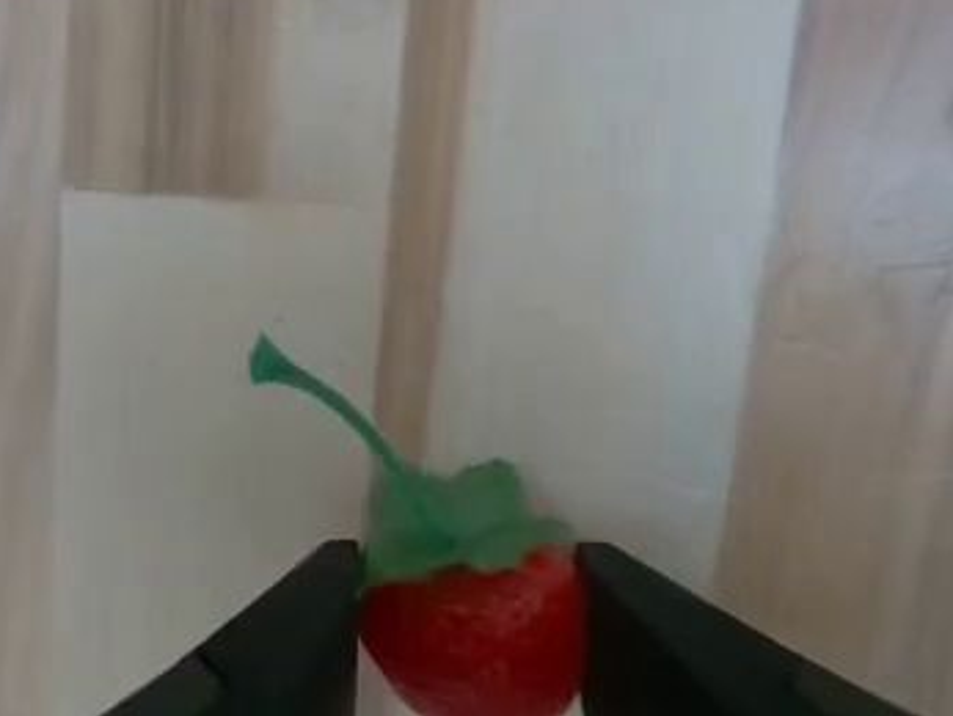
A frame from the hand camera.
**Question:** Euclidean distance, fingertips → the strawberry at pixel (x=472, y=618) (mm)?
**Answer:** 10

